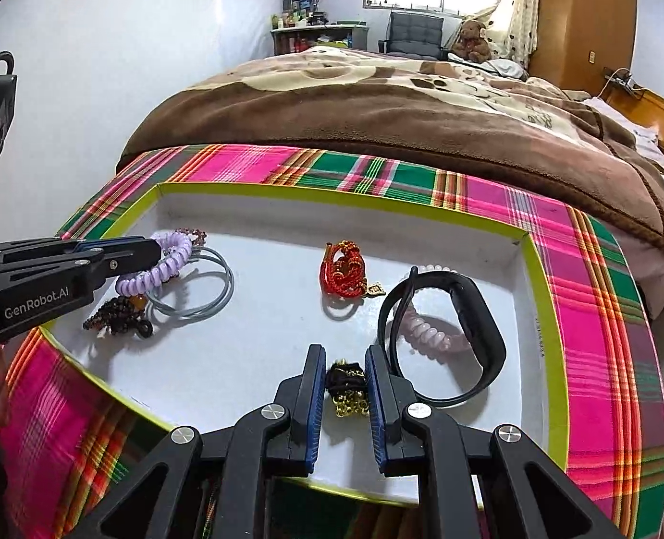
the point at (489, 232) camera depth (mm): 162
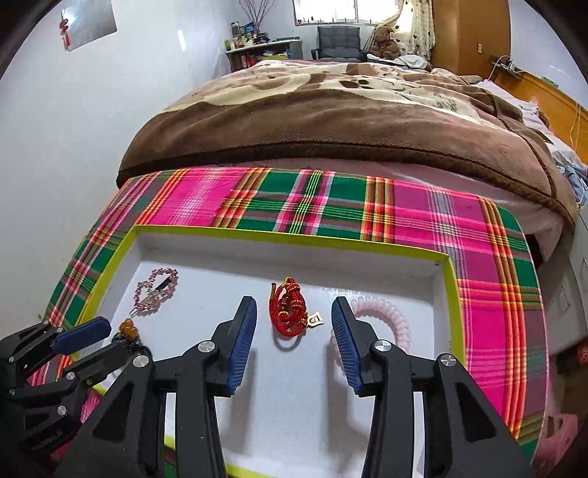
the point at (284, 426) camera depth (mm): 106
